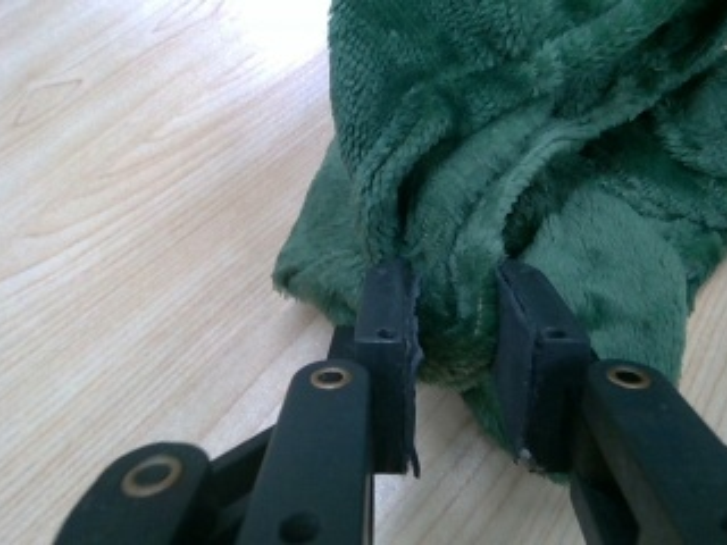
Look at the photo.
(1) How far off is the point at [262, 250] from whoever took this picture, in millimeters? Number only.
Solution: 169
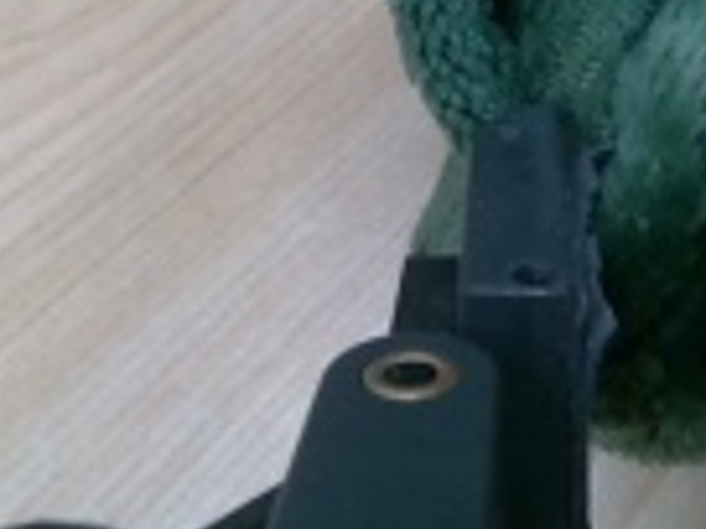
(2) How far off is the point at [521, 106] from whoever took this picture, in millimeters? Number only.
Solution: 97
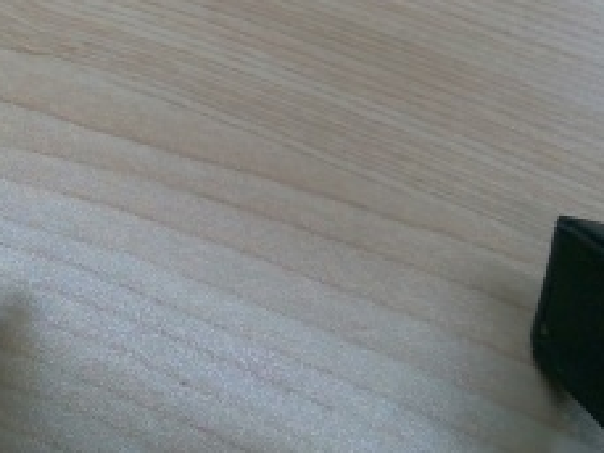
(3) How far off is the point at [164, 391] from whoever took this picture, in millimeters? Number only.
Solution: 91
